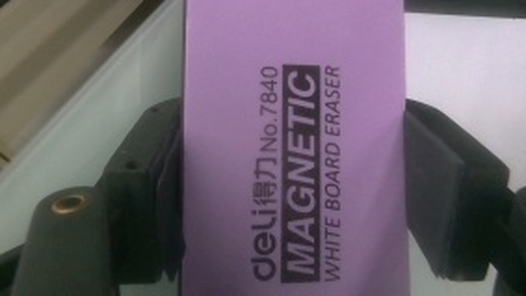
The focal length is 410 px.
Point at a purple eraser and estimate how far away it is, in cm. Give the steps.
Location: (296, 231)
Edge pixels: (184, 124), (400, 124)
Size in pixels = 400 - 184 = 216 px
True size: about 4.3 cm
Distance = focal length * true size / size in pixels = 410 * 4.3 / 216 = 8.2 cm
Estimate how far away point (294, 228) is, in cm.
7.8
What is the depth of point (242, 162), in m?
0.078
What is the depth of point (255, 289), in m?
0.076
